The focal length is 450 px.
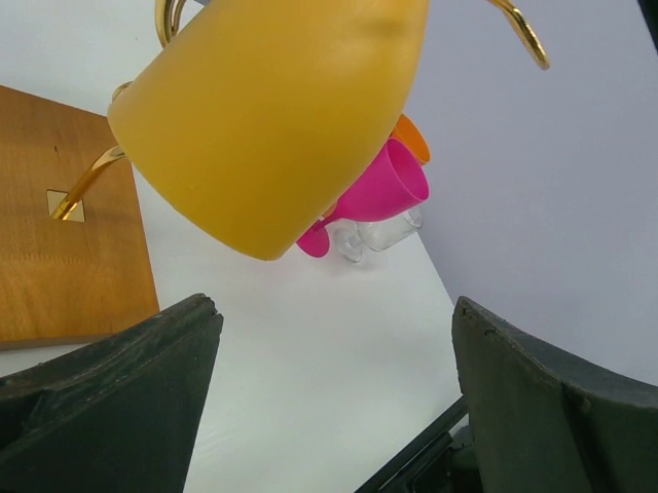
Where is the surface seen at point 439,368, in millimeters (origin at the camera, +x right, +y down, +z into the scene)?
(173, 190, 686)

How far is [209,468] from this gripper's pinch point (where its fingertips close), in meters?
0.272

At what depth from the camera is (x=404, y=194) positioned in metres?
0.488

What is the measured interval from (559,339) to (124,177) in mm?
724

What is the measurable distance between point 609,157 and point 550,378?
78.5cm

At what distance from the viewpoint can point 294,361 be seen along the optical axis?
1.550ft

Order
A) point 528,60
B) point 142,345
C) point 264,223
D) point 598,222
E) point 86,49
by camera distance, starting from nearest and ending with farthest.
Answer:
point 142,345
point 264,223
point 86,49
point 598,222
point 528,60

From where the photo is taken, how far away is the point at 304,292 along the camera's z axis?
21.26 inches

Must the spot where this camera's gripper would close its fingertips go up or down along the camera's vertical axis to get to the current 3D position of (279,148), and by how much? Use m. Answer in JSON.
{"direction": "up", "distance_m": 0.048}

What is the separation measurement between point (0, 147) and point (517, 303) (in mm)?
774

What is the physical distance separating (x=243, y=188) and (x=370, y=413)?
44.1 centimetres

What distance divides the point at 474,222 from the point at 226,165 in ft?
2.556

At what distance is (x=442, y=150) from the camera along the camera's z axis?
88.8cm

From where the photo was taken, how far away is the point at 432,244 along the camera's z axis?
2.962 ft

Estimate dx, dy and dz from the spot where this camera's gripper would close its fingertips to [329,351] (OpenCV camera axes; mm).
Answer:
(0, 105, 370)

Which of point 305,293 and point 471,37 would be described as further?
point 471,37

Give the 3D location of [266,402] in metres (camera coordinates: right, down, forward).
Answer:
(-0.058, 0.147, 0.422)

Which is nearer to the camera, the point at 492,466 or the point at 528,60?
the point at 492,466

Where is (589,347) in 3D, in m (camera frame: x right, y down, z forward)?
(0.444, 0.172, 0.734)

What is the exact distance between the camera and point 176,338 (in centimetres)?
11.5

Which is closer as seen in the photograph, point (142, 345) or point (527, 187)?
point (142, 345)

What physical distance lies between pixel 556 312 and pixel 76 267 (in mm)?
736

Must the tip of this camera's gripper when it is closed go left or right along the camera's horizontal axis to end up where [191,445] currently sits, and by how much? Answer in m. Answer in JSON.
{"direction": "left", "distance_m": 0.040}

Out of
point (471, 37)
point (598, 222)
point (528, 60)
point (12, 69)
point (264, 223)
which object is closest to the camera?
point (264, 223)

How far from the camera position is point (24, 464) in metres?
0.064

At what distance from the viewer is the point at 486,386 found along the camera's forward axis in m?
0.107

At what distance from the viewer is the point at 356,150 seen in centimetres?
14.9
